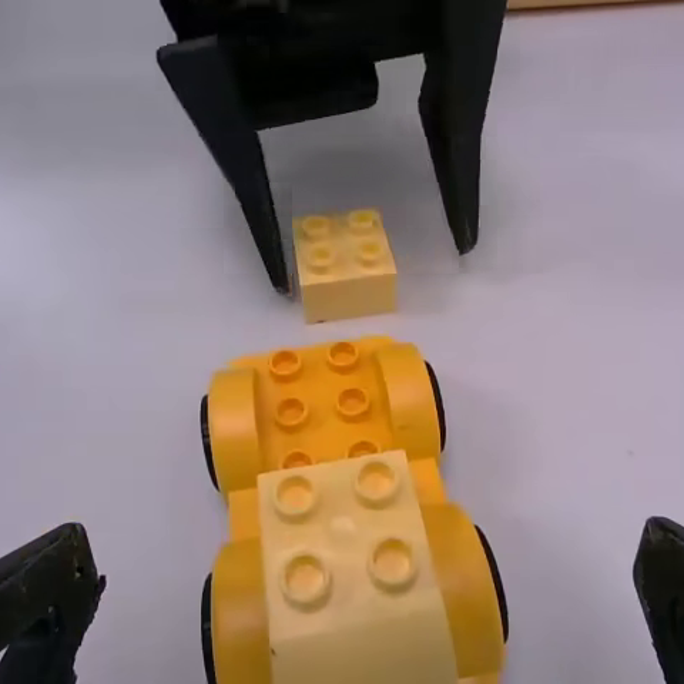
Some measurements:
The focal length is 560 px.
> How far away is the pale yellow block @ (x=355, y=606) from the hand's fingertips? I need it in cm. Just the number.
1.1
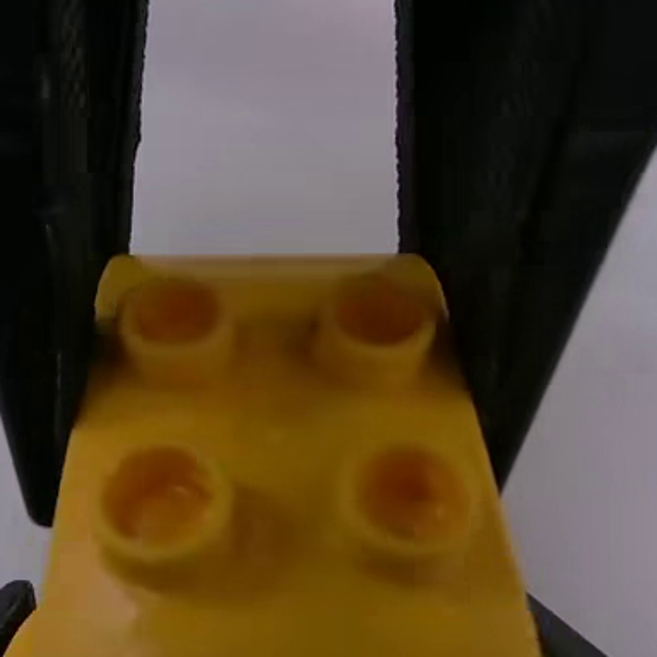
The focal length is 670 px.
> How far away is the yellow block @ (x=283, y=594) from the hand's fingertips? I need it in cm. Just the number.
5.1
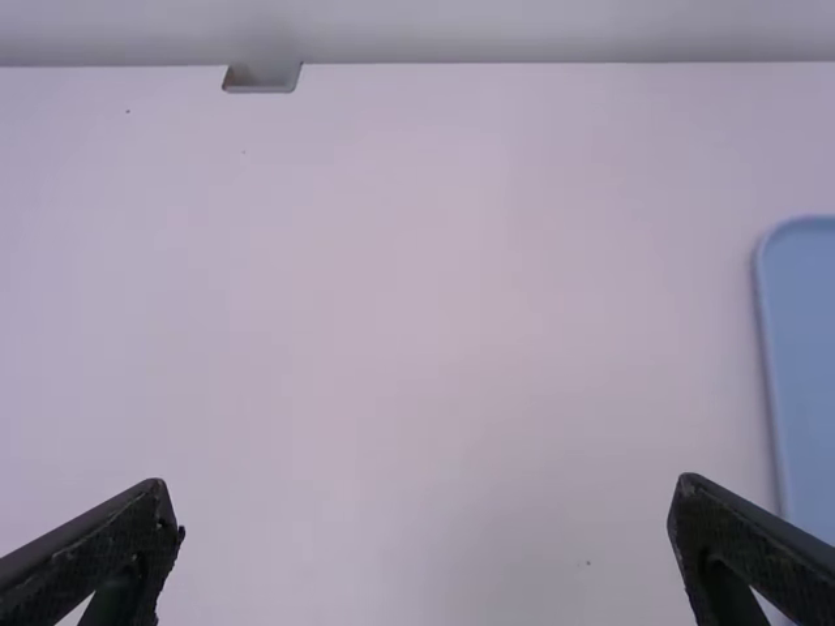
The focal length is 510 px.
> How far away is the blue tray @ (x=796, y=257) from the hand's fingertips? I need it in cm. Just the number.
31.5
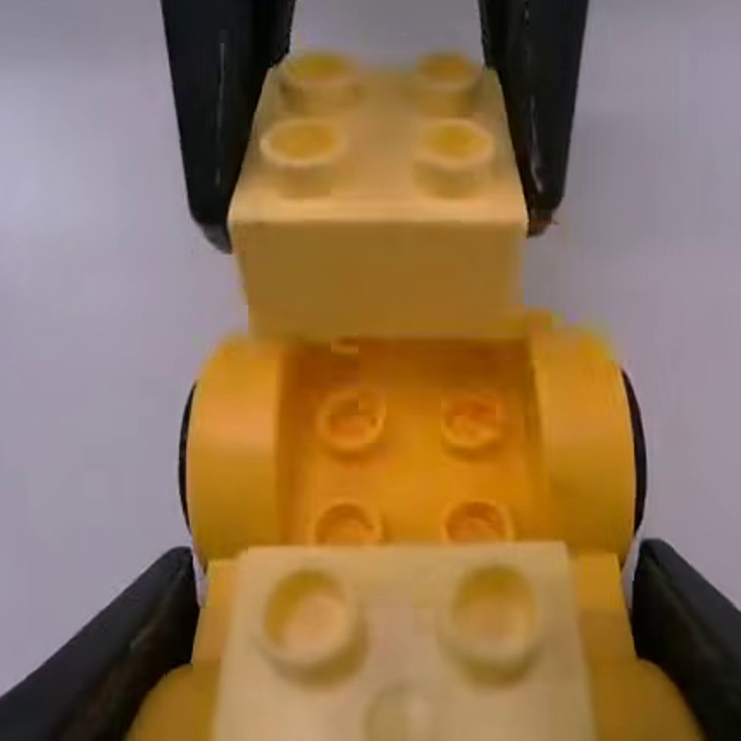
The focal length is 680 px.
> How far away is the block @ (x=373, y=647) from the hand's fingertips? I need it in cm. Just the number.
3.7
